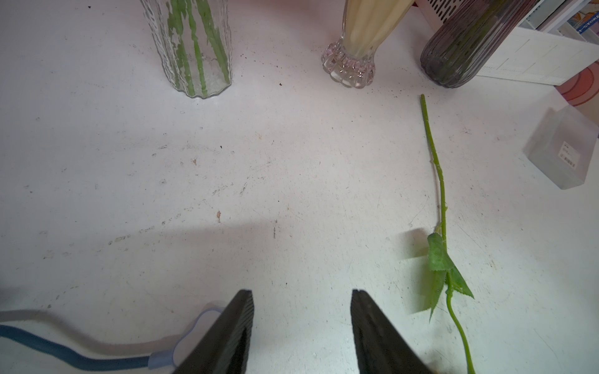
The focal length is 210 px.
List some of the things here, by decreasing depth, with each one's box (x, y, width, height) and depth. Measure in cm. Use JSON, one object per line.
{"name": "clear glass vase", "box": [420, 0, 118, 88], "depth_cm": 35.4}
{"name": "green plant stem", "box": [438, 0, 68, 82], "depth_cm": 35.2}
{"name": "clear glass vase", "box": [321, 0, 92, 88], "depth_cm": 31.4}
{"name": "green plant stem", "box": [196, 0, 34, 84], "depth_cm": 20.5}
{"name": "clear glass vase", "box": [141, 0, 90, 98], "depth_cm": 19.6}
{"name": "green plant stem", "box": [168, 0, 27, 97], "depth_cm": 18.3}

